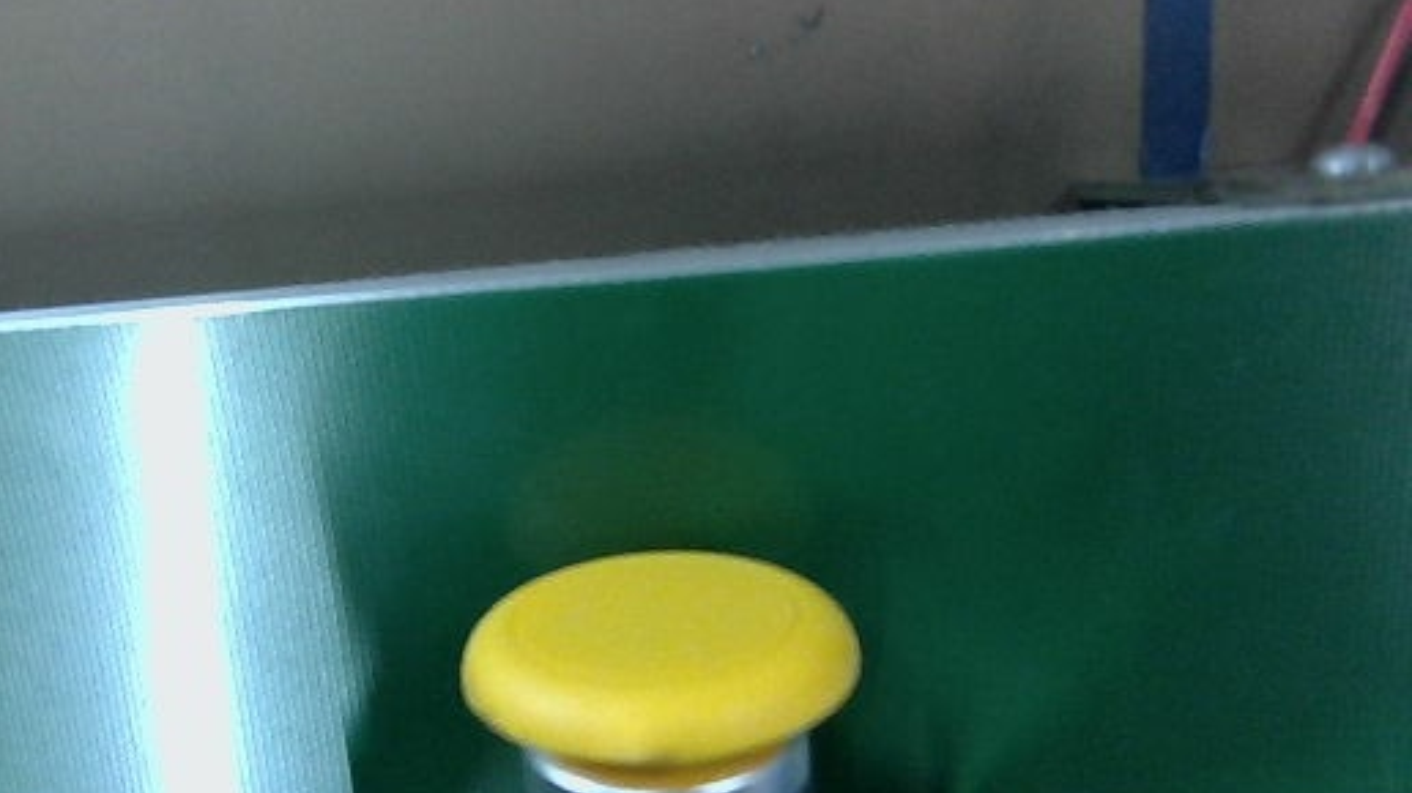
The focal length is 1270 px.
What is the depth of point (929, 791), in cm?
15.0
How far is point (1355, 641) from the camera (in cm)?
14.3
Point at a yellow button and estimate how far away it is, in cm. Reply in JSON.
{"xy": [660, 657], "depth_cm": 13.0}
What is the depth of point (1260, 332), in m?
0.138
